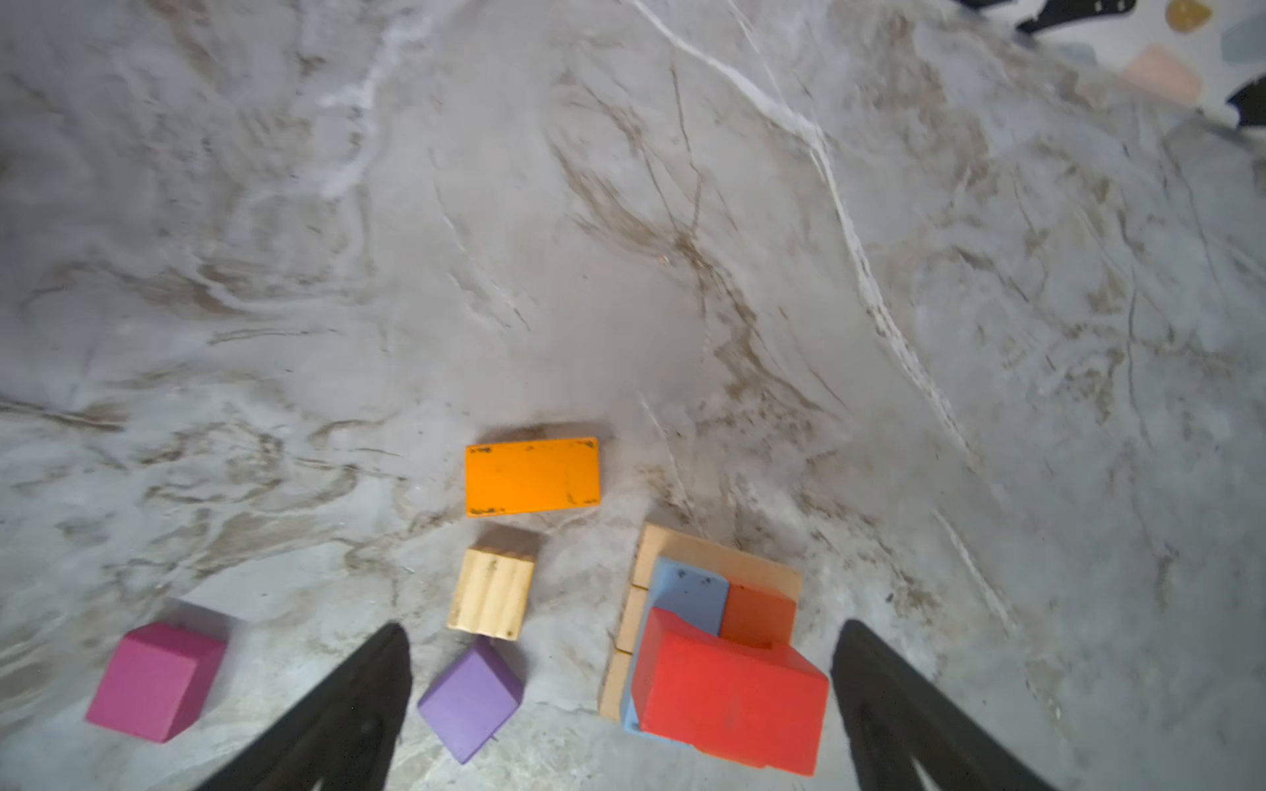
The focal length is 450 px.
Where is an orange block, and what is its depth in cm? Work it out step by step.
Location: (521, 476)
Opposite edges: (466, 481), (599, 471)
Apparent span = √((599 - 466)² + (481 - 471)²) = 133 px
Real span ≈ 5.7 cm
Depth = focal length · real span / apparent span = 450 · 5.7 / 133 = 19.3 cm
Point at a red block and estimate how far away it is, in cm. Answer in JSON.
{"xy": [723, 696], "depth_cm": 14.3}
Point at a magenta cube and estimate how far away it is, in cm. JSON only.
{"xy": [165, 663], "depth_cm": 16.9}
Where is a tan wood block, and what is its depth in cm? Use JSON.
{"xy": [740, 567], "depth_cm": 19.8}
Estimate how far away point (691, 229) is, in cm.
23.5
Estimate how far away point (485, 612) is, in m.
0.185
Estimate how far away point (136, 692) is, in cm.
16.7
